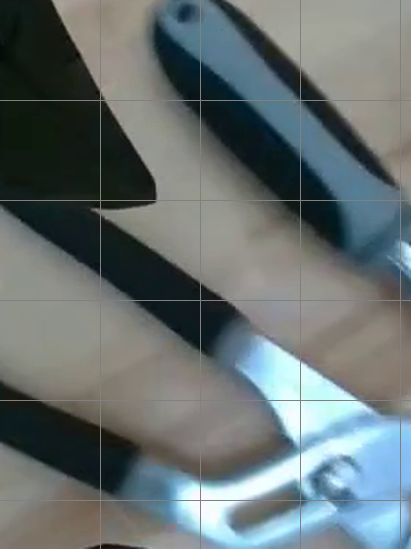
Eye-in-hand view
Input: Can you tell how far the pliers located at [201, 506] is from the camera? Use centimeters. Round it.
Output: 14 centimetres or so.
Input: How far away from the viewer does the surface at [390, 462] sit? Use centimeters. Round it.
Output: Depth: 14 centimetres.
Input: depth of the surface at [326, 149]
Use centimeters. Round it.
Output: It's roughly 14 centimetres from the lens.
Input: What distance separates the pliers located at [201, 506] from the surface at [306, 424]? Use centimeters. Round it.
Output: Roughly 3 centimetres in a straight line.
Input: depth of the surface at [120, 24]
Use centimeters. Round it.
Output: 16 centimetres, roughly.
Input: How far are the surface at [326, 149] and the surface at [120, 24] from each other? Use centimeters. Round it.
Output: Straight line: 7 centimetres.
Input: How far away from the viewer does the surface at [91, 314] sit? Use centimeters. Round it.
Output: Maybe 16 centimetres.
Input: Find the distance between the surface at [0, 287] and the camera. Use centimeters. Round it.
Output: Estimated at 16 centimetres.
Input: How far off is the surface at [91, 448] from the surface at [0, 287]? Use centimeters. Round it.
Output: 5 centimetres
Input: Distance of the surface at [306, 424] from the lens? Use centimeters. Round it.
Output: I'd estimate 14 centimetres.
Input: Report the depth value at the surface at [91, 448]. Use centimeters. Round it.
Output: It's about 14 centimetres away.
